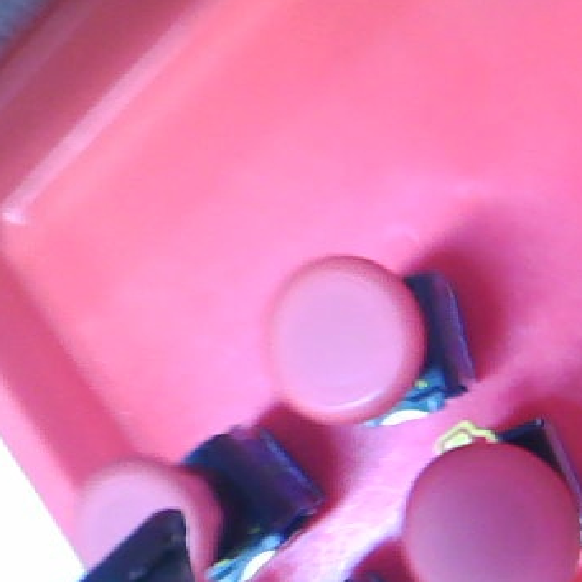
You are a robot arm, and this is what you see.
What's the actual width across the red button located at 347,332? around 0.04 meters
Estimate the camera's range to the red button located at 347,332. around 0.18 meters
